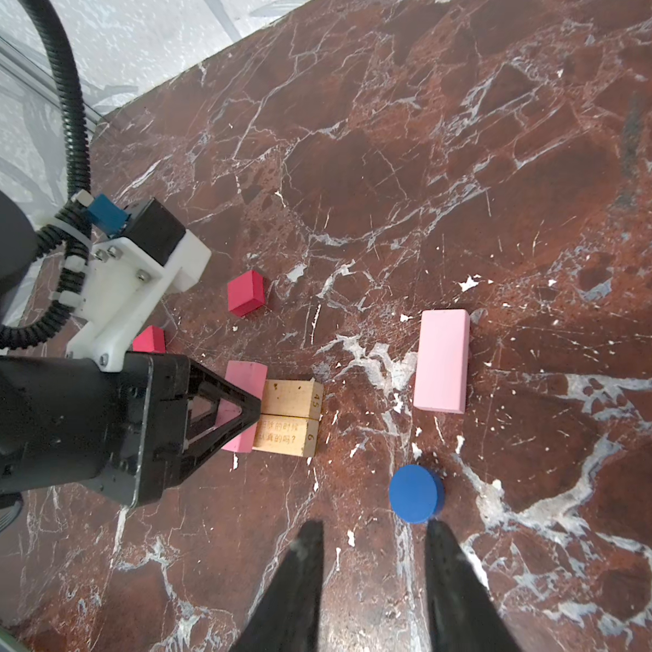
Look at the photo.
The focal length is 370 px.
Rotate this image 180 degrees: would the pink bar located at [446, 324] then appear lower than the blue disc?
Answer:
Yes.
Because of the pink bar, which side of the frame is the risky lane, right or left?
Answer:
Right.
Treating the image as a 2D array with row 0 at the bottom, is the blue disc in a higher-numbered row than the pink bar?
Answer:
No.
